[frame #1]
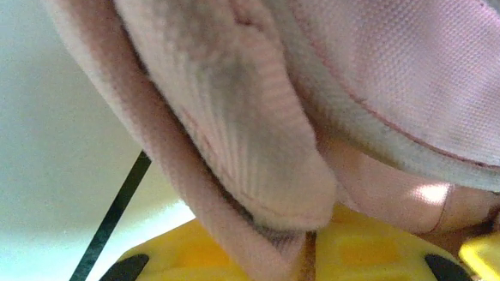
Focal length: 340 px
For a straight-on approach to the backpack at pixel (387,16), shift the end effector 2.4 cm to the right and 5.5 cm up.
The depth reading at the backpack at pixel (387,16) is 7.5 cm.
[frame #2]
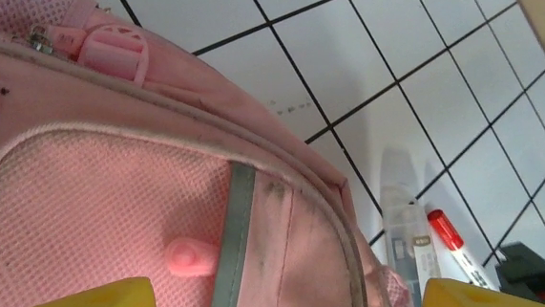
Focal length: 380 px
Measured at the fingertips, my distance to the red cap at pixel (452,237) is 29.4 cm.
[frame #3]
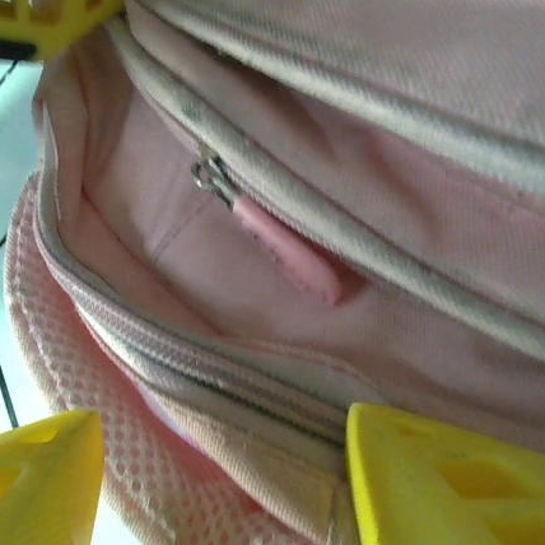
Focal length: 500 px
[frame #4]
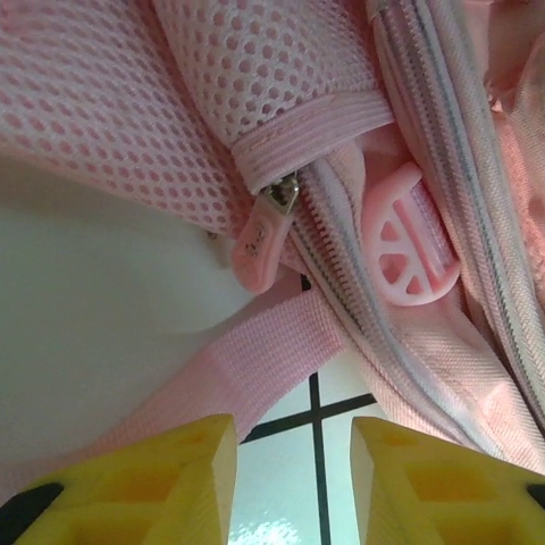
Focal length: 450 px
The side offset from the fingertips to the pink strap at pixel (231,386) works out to 1.6 cm to the left.
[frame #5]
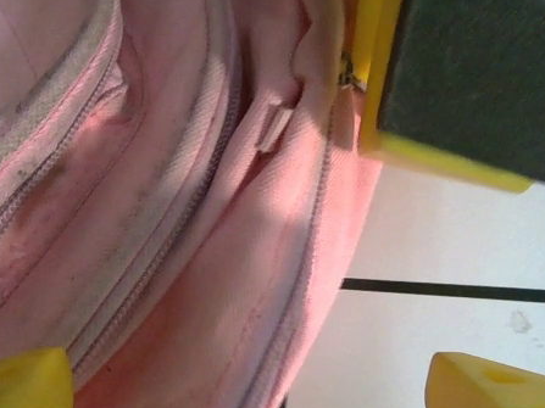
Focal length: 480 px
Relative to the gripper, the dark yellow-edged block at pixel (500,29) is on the right.
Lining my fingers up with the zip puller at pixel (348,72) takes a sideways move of 2.2 cm to the right.
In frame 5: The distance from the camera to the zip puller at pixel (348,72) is 10.8 cm.
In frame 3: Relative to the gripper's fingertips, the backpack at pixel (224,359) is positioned 0.1 cm to the right, 0.4 cm up and 1.7 cm forward.
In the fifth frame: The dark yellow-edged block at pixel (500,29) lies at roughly 6.6 cm from the camera.
